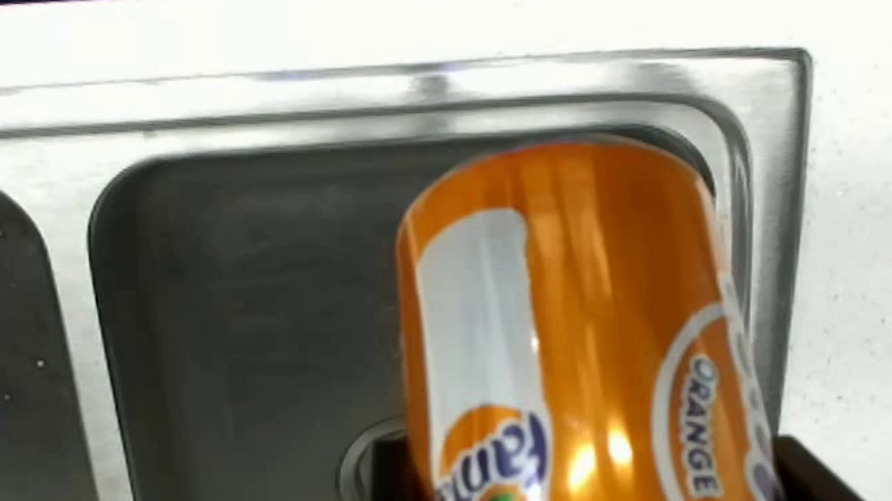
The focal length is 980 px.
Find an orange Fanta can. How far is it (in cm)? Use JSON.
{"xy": [584, 357], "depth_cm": 13.8}
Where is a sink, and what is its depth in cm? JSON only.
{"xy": [85, 318], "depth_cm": 56.5}
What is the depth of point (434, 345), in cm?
15.4
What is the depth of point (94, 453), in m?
0.601
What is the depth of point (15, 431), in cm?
73.0
